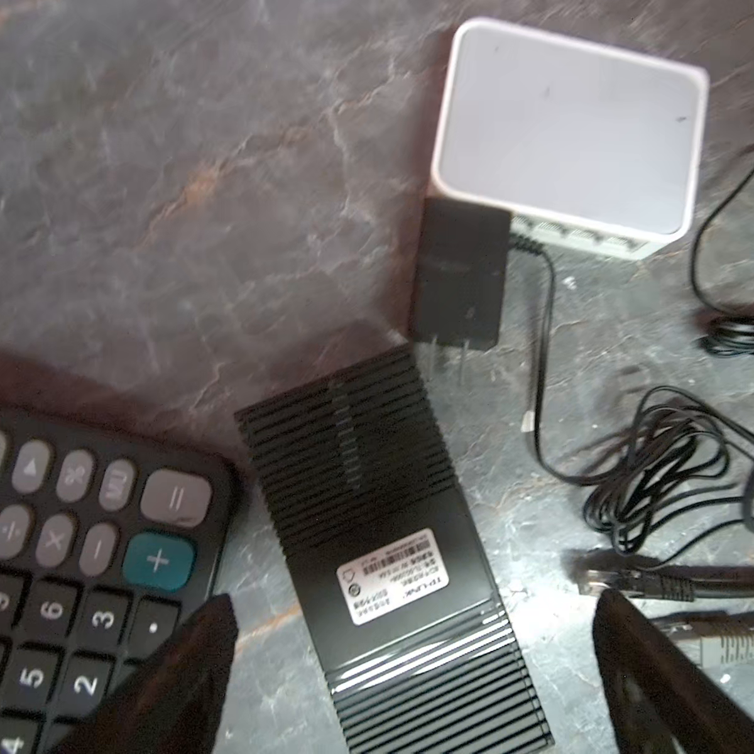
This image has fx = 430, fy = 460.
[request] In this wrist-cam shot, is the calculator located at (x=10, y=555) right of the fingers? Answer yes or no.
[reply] no
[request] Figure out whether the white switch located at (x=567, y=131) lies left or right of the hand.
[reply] right
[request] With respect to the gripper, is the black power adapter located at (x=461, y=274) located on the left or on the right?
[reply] right
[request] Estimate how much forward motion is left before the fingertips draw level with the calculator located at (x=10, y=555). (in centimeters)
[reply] 4.5
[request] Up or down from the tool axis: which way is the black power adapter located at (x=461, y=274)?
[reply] up
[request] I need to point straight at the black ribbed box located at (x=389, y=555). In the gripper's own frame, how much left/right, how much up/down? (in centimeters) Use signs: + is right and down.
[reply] -0.7, 3.3
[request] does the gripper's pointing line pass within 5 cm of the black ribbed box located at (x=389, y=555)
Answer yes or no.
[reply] yes
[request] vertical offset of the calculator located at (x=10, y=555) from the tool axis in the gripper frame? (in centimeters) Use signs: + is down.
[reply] 3.0
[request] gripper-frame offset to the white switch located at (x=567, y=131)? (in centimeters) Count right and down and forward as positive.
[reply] 6.2, -9.3, 12.6
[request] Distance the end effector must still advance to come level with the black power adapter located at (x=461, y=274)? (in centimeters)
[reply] 9.4
